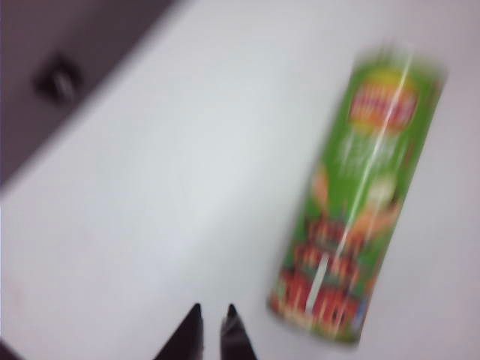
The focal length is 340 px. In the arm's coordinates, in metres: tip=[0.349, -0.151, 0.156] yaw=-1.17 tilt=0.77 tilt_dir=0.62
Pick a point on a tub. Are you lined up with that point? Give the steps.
Tub: pixel (360, 195)
Spot straight below the gripper: (277, 286)
Gap right in the image ~ 0.058 m
Gap up in the image ~ 0.062 m
Image right, in the arm's axes = (cos(yaw), sin(yaw)) = (cos(-1.17), sin(-1.17)) = (0.390, -0.921)
Image up, in the arm's axes = (-sin(yaw), cos(yaw)) = (0.921, 0.390)
Move = gap right * image right + gap up * image up = 0.058 * (0.390, -0.921) + 0.062 * (0.921, 0.390) = (0.080, -0.029) m
Goal = tip + move = (0.349, -0.151) + (0.080, -0.029) = (0.429, -0.180) m
Length of the move = sqrt(0.080**2 + (-0.029)**2) = 0.085 m
Lined up (within 0.02 m)? 0.085 >= 0.02, so no
